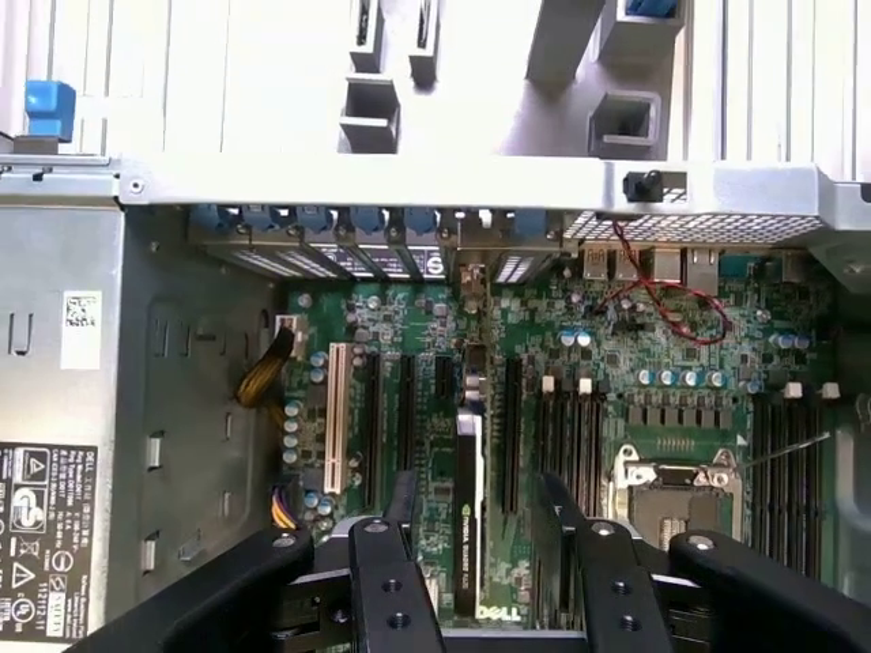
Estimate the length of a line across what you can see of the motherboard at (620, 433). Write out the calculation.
Actual size: about 31.3 cm
Opposite edges: (285, 469), (825, 411)
Size in pixels = sqrt((825 - 285)^2 + (469 - 411)^2) = 543 px
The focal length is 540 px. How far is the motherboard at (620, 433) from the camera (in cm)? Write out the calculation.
Distance = focal length * actual size / size in pixels = 540 * 31.3 / 543 = 31.1 cm
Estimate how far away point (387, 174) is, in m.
0.169
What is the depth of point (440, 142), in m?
0.338
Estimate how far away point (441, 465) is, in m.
0.314
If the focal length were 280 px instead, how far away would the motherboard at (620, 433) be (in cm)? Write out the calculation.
Distance = focal length * actual size / size in pixels = 280 * 31.3 / 543 = 16.1 cm
